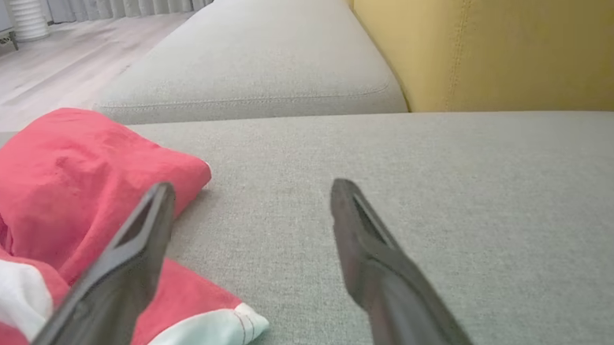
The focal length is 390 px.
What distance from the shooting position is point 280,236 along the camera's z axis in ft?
0.851

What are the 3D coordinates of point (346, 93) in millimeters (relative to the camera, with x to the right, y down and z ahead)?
(61, -126, 630)

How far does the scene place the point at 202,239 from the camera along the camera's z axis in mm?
259

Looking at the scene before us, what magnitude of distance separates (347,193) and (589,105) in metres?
0.592

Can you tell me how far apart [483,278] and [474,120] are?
0.774 ft

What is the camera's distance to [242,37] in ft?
2.690

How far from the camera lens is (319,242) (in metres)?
0.256

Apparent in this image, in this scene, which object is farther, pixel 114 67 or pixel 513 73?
pixel 114 67

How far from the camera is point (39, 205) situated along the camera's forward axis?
195 mm

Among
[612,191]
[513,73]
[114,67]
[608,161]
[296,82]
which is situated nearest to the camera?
[612,191]

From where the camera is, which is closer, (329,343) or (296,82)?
(329,343)

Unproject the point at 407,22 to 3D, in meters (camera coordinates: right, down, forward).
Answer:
(0.169, -0.258, 0.690)

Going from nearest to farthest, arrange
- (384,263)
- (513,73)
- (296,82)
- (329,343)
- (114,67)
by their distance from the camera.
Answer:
(384,263) → (329,343) → (513,73) → (296,82) → (114,67)

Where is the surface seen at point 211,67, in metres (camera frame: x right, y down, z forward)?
(-0.172, -0.191, 0.683)

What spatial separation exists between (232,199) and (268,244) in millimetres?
58

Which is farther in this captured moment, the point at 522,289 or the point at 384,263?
the point at 522,289

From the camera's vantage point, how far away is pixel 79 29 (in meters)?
3.176

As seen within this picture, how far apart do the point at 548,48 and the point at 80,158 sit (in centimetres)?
55.1

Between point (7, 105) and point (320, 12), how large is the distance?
4.981 ft

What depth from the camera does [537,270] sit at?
241 millimetres

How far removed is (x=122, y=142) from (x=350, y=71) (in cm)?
48.2

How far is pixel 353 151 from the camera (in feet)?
1.180

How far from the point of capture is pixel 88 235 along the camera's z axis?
206 mm
